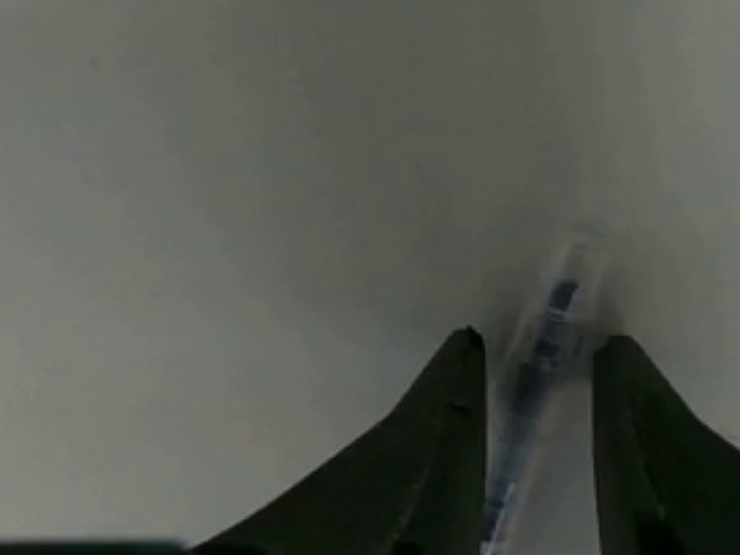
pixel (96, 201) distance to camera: 16 cm.
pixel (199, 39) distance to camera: 14 cm.
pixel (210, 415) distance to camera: 18 cm.
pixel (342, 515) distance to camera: 9 cm.
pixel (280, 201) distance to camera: 15 cm.
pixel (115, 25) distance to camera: 15 cm.
